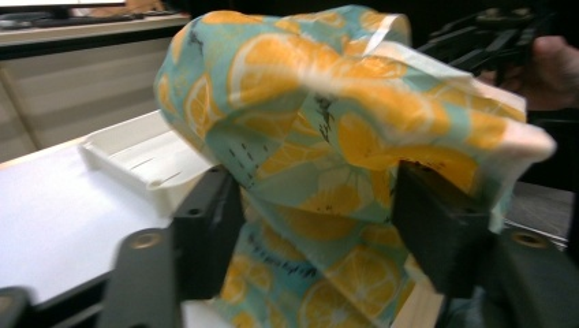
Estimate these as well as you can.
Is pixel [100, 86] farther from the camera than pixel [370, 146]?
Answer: Yes.
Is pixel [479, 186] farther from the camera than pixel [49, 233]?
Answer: No.
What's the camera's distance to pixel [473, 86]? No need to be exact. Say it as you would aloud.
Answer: Nine centimetres.
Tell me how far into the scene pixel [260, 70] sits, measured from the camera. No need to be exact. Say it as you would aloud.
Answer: Eight centimetres.
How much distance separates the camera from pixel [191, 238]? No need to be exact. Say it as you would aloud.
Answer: Seven centimetres.
